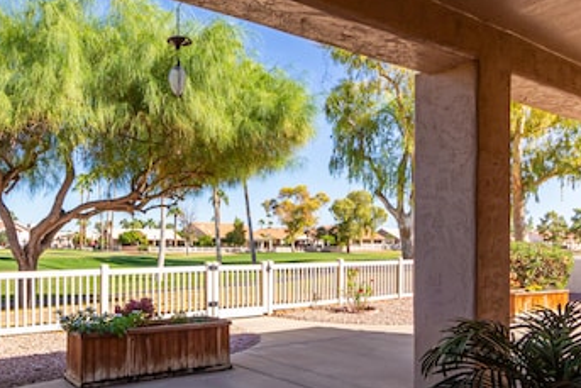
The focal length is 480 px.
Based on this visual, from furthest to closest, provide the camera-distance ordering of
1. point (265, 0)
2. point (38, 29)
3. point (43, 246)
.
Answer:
1. point (43, 246)
2. point (38, 29)
3. point (265, 0)

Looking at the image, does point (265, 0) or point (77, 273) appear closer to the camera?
point (265, 0)

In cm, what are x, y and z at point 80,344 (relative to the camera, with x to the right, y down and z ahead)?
(-199, 143, 419)

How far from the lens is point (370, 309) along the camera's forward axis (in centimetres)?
1056

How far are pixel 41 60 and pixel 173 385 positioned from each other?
6.42 meters

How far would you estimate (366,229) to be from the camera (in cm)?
4948

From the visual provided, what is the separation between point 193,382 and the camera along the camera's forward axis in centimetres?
466

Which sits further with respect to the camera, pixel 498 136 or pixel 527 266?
pixel 527 266

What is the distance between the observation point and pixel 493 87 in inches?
158

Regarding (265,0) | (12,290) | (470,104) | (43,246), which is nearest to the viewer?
(265,0)

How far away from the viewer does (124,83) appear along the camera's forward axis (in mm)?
8766

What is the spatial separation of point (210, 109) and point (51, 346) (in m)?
5.34

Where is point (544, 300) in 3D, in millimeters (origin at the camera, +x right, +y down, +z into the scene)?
(4265, 1904, 9273)

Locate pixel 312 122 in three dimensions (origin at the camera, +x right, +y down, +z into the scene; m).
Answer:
(0.38, -1.56, 11.40)

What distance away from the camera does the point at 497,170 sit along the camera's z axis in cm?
396

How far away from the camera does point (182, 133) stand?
9287 millimetres

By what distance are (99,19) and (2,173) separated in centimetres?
363

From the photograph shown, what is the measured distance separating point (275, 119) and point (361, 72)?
5241 millimetres

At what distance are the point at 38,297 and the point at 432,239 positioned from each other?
614cm

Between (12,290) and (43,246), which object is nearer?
(12,290)

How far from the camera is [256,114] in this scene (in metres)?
10.7

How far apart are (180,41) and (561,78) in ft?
14.6

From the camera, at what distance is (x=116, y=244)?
65.6 m
